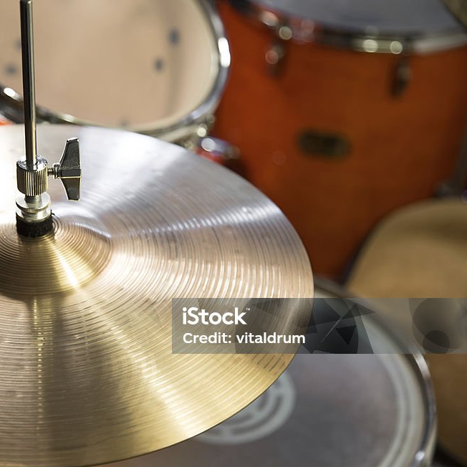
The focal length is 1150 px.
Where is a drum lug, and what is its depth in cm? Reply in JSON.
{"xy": [278, 48], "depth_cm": 129.0}
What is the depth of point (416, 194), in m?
1.36
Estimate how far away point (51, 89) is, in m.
1.14
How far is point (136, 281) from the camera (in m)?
0.78
